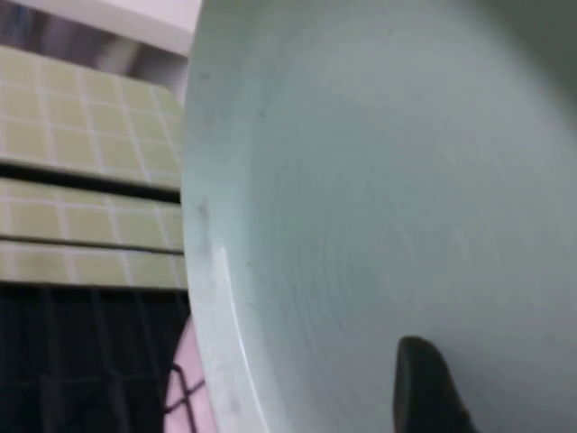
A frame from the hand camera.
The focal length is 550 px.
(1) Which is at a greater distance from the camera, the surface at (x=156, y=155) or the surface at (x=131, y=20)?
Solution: the surface at (x=131, y=20)
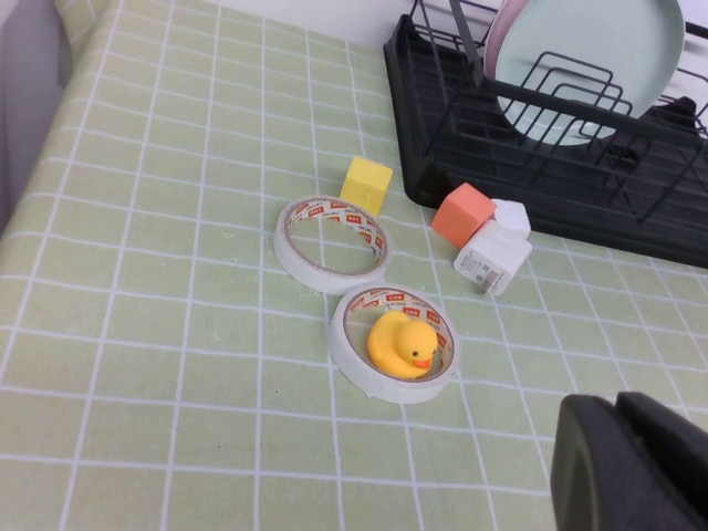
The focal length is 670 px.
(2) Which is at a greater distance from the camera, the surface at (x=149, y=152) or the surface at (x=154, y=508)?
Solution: the surface at (x=149, y=152)
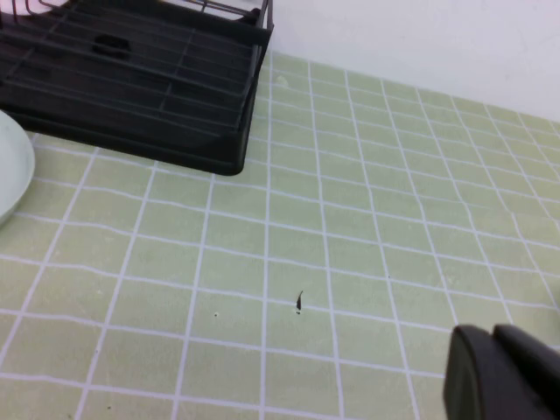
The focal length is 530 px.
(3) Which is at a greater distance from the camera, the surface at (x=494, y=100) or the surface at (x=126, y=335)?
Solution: the surface at (x=494, y=100)
